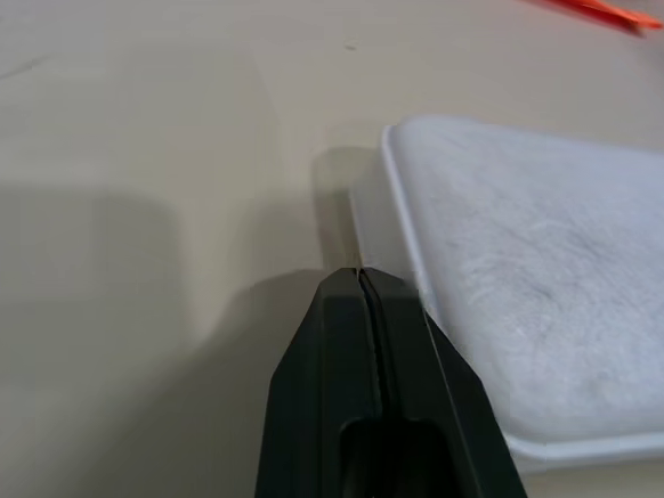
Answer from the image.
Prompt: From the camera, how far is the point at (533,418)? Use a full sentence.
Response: The estimated depth of the point at (533,418) from the camera is 76 mm.

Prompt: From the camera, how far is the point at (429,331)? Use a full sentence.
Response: The estimated depth of the point at (429,331) from the camera is 68 mm.

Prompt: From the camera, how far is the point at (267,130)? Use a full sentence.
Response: The estimated depth of the point at (267,130) from the camera is 143 mm.

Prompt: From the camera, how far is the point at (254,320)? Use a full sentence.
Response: The estimated depth of the point at (254,320) from the camera is 106 mm.

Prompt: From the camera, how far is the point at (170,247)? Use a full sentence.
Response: The estimated depth of the point at (170,247) from the camera is 111 mm.

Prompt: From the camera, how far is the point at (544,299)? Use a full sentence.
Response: The estimated depth of the point at (544,299) from the camera is 90 mm.

